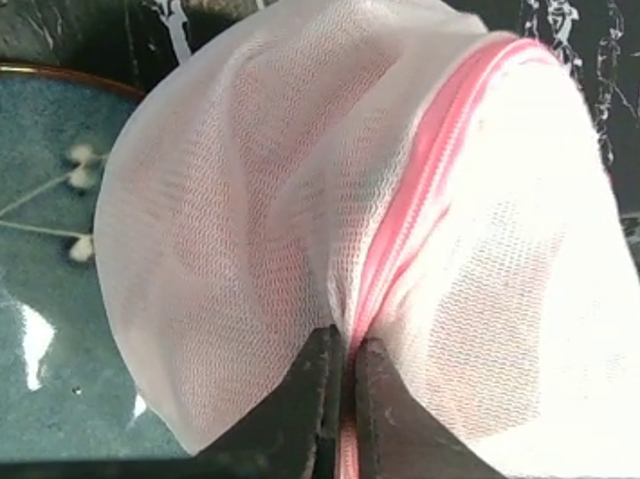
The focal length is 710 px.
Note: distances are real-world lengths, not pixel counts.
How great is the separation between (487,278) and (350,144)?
0.125 ft

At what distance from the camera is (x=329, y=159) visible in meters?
0.137

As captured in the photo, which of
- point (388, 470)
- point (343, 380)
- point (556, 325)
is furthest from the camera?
point (556, 325)

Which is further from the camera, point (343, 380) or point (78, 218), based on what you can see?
point (78, 218)

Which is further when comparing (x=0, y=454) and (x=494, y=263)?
(x=0, y=454)

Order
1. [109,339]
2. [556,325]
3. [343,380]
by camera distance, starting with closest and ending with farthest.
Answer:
[343,380] < [556,325] < [109,339]

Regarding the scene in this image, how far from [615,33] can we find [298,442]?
38.5cm

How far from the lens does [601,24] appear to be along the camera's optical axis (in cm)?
38.9

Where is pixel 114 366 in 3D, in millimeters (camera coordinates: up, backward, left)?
(-45, -252, 72)

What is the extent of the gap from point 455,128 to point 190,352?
0.238 ft

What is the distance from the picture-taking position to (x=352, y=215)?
5.09 inches

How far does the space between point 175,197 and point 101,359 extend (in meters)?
0.114

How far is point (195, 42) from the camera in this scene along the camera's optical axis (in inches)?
9.99

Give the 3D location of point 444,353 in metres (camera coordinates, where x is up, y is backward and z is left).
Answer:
(-0.023, -0.136, -0.025)

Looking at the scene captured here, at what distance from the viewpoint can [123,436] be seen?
0.850ft

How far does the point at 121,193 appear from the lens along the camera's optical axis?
0.168 m

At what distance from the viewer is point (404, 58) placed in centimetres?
14.4

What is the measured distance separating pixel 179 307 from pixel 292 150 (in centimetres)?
4.2

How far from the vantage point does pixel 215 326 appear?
14.9 centimetres

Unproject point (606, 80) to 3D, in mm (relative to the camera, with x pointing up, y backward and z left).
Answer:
(93, -403, -168)

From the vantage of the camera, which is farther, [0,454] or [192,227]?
[0,454]

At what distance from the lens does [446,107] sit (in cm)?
13.2

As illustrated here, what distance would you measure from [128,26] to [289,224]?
0.431 ft
